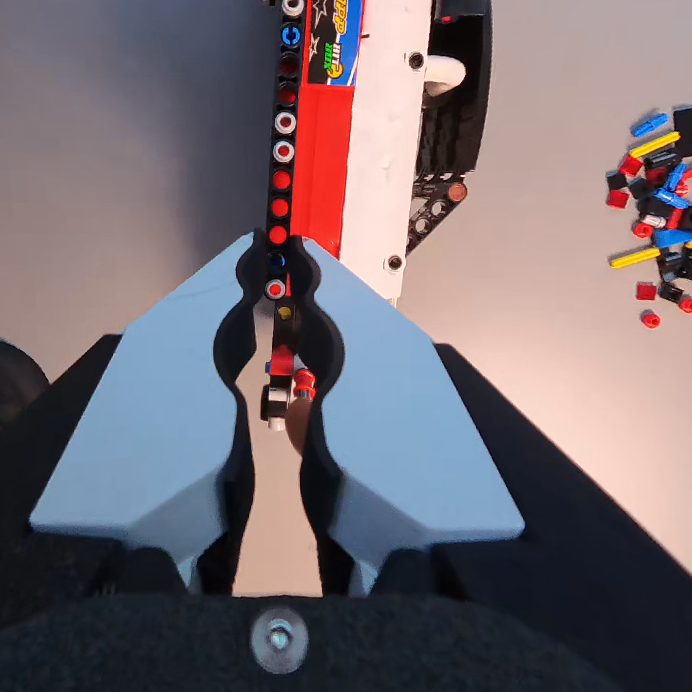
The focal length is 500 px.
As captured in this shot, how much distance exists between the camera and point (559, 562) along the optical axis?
67 millimetres

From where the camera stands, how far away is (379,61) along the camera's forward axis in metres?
0.142

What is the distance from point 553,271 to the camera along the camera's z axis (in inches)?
11.07

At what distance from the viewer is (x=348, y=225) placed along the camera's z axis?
0.153m

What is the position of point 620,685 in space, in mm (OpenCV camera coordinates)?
(26, 33, 58)

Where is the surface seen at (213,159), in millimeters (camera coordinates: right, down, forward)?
(-73, -102, 252)

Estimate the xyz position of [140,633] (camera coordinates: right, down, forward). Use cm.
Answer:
(-2.1, 2.8, 5.1)

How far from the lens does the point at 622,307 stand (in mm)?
289

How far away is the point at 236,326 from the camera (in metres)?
0.099

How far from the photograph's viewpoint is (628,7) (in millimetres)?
249

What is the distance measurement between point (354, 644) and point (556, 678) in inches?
0.74

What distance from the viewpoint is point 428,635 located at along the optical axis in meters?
0.055

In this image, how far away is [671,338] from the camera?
29.6cm
